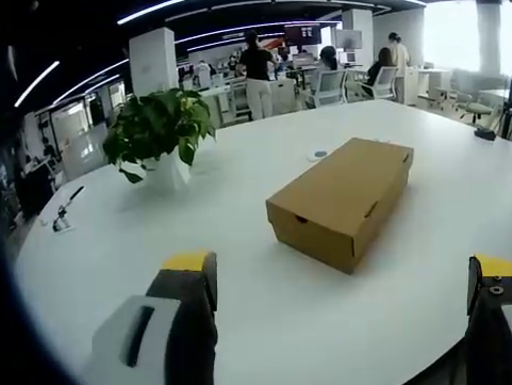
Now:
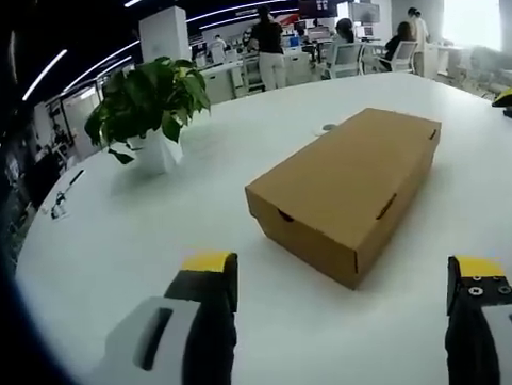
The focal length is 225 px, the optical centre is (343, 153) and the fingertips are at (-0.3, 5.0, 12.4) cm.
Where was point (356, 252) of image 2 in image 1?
[353, 239]
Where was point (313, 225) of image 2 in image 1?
[322, 223]
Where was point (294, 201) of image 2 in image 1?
[306, 208]
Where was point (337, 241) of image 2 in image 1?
[339, 232]
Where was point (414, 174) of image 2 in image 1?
[392, 188]
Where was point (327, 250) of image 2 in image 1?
[331, 241]
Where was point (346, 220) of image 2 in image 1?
[344, 218]
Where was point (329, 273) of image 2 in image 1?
[330, 262]
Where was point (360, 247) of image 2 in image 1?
[356, 235]
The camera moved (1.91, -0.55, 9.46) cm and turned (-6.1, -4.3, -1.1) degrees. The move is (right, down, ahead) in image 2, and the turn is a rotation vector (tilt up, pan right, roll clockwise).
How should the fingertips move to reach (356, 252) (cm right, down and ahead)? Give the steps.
Match in image 1: (353, 239)
Lens distortion: small
Corrected for the turn = (353, 239) rotated by (6.1, 4.3, 1.1) degrees = (368, 213)
Disparity in y = 213 - 252 = -39 px
Pixels from centre = 213 - 153 = 60 px
Depth = (focal length * move down - pixels from centre * move ahead) / disparity = (225 * (-0.55) - 60 * 9.46) / (-39) = (-123.75 - 567.6) / (-39) = -691.35 / (-39) = 17.7 cm
Right of the camera ~ 1.0 cm
Down from the camera ~ 8.3 cm
From the fingertips = (right, down, depth) - fingertips = (1.0, 8.3, 17.7) - (-0.3, 5.0, 12.4) = (1.3, 3.3, 5.3) cm
Between the fingers? no
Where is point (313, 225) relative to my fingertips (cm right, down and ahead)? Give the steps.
Match in image 1: (322, 223)
Lens distortion: small
Corrected for the turn = (322, 223) rotated by (6.1, 4.3, 1.1) degrees = (338, 197)
Disparity in y = 197 - 225 = -28 px
Pixels from centre = 197 - 153 = 44 px
Depth = (focal length * move down - pixels from centre * move ahead) / disparity = (225 * (-0.55) - 44 * 9.46) / (-28) = (-123.75 - 416.24) / (-28) = -539.99 / (-28) = 19.3 cm
Right of the camera ~ -2.7 cm
Down from the camera ~ 6.4 cm
From the fingertips = (right, down, depth) - fingertips = (-2.7, 6.4, 19.3) - (-0.3, 5.0, 12.4) = (-2.4, 1.4, 6.9) cm
Between the fingers? no
